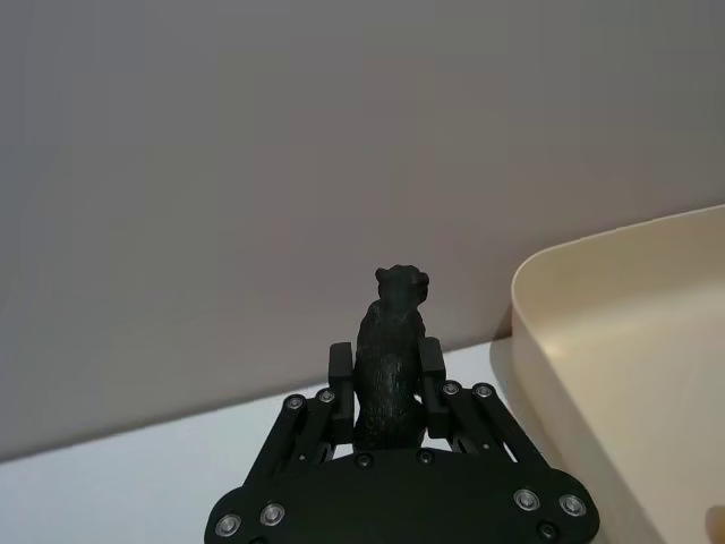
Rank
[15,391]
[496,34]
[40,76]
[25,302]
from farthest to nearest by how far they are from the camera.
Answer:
[15,391] → [25,302] → [496,34] → [40,76]

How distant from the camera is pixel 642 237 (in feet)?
1.03

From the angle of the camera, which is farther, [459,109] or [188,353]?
[188,353]

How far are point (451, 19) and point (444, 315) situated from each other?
191mm

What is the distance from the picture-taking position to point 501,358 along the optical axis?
333mm

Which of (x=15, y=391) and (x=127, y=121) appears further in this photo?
(x=15, y=391)

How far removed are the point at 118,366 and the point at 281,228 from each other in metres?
0.14

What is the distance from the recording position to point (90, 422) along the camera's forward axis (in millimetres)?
307

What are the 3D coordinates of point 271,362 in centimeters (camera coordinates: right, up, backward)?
(-6.6, -6.8, -31.4)

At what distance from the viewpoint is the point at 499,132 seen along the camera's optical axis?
0.25m

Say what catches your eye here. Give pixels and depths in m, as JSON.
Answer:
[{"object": "black toy animal", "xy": [391, 357], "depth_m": 0.160}]

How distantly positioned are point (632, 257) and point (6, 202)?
1.260 ft

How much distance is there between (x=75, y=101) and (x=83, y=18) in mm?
35

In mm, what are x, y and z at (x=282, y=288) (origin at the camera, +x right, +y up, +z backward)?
(-51, -15, -281)

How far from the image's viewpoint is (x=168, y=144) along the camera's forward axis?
0.708ft

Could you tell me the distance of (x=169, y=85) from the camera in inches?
7.93

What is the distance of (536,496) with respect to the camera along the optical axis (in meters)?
0.11

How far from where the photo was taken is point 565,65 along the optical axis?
237 mm
